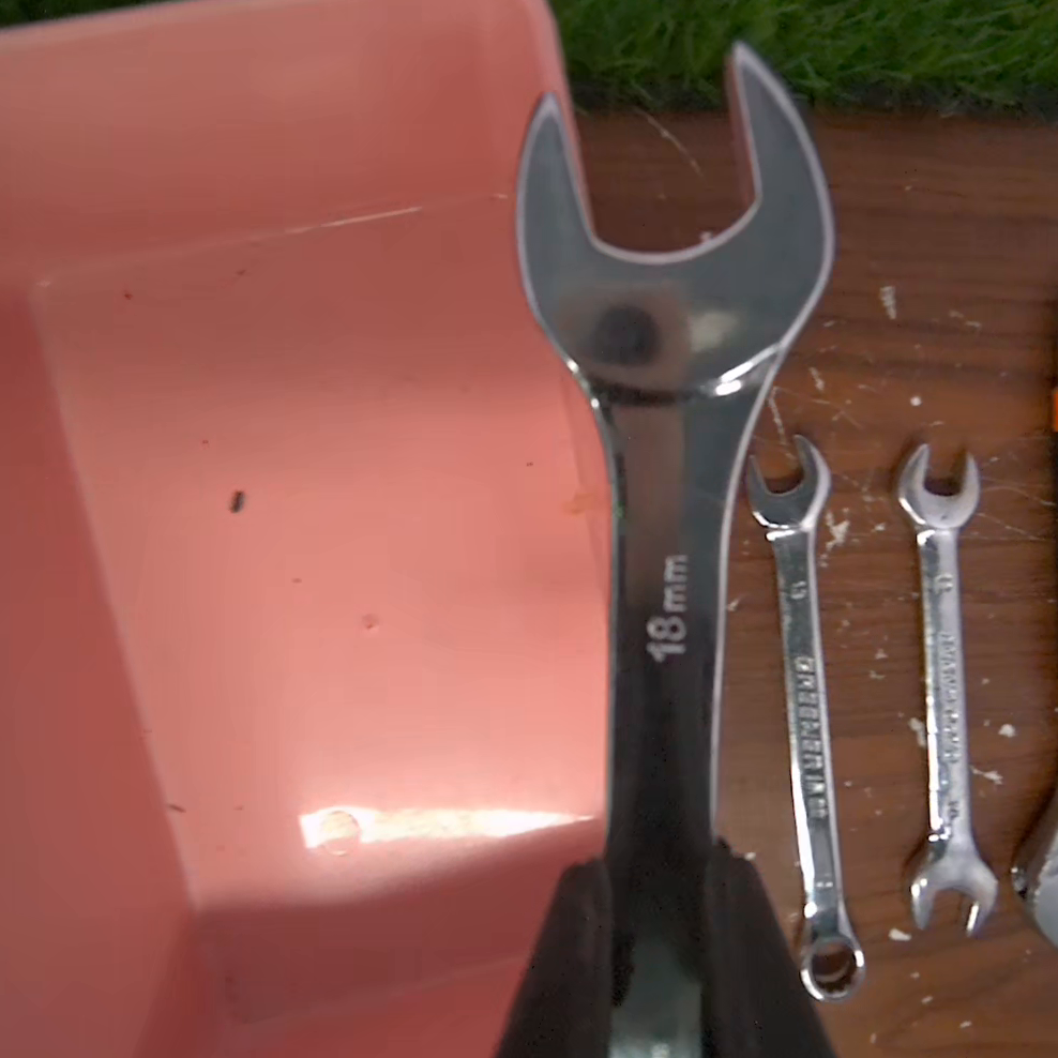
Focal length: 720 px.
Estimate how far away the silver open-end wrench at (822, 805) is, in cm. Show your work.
Physical span ≈ 16.3 cm
Opposite edges: (789, 488), (843, 998)
Span in pixels = √((843 - 789)² + (998 - 488)²) = 513 px
Distance from the camera = focal length · physical span / span in pixels = 720 · 16.3 / 513 = 22.9 cm
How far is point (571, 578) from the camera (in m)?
0.23
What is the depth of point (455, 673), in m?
0.22
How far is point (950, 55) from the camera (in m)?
0.21
